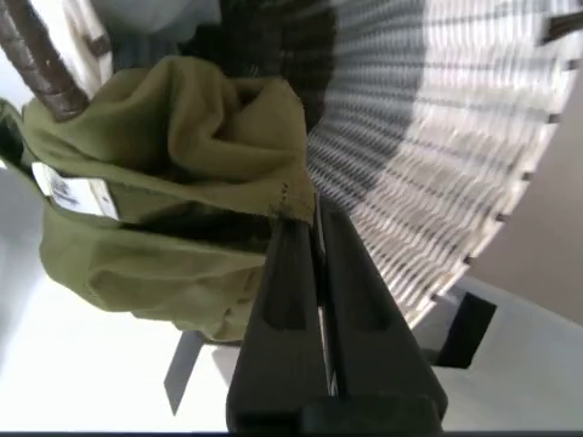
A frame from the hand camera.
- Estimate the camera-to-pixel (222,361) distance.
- Its depth is about 0.691 metres.
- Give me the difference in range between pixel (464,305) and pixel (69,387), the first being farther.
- Close to 0.468 metres.
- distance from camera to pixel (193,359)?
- Looks like 0.704 metres.
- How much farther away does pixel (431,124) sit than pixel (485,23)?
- Close to 0.061 metres.
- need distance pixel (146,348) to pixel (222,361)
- Best guess: 0.146 metres.
